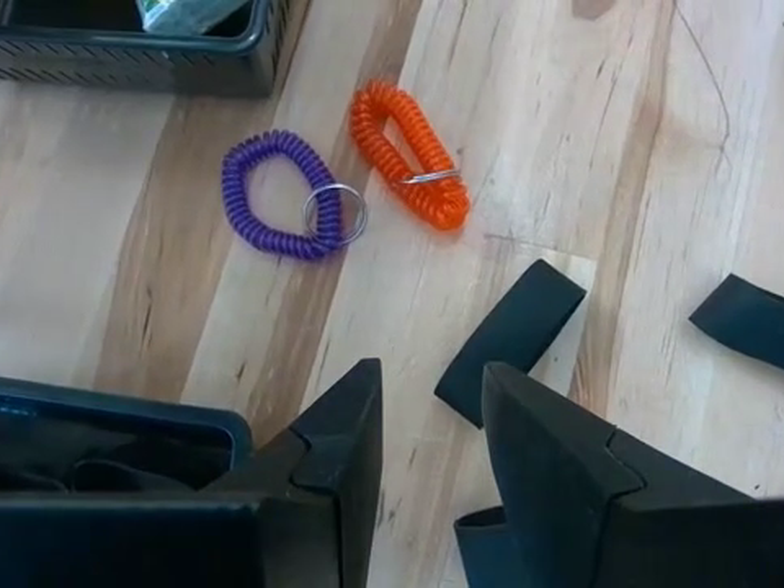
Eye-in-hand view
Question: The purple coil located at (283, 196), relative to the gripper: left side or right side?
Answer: left

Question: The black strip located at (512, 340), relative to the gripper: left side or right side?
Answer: right

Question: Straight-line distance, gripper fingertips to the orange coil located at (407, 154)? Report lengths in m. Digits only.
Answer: 0.115

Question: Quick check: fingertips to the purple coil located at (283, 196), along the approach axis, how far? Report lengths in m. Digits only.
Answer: 0.106

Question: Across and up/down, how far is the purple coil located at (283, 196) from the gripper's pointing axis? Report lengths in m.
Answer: 0.048 left; 0.023 up

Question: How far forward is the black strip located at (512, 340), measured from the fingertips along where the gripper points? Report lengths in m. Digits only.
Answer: 0.063

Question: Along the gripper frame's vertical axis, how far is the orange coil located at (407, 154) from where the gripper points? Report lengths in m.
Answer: 0.038 up

